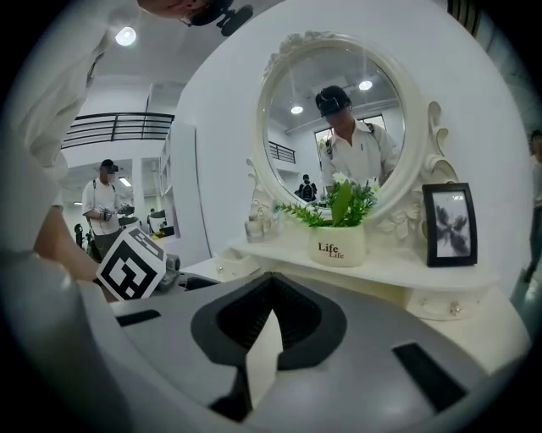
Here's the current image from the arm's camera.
Question: Need depth of point x=238, y=252 from the camera.
[a] 294 mm [b] 489 mm
Answer: b

Question: Need depth of point x=211, y=229 from the camera.
[a] 1078 mm [b] 564 mm
Answer: a

Question: Need depth of point x=290, y=268 from the camera.
[a] 407 mm [b] 662 mm
Answer: a

Question: Need depth of point x=287, y=230 from the camera.
[a] 440 mm [b] 272 mm
Answer: a

Question: Need depth of point x=310, y=259 from the camera.
[a] 277 mm [b] 142 mm
Answer: a

Question: Need depth of point x=263, y=249 from the camera.
[a] 757 mm [b] 383 mm [c] 1496 mm [d] 194 mm
Answer: b

Question: how far away is point x=307, y=217 from the camera in this shot
[a] 261 mm [b] 519 mm
Answer: a

Question: How far is point x=263, y=249 from point x=307, y=217?
[a] 395 mm [b] 189 mm
Answer: b

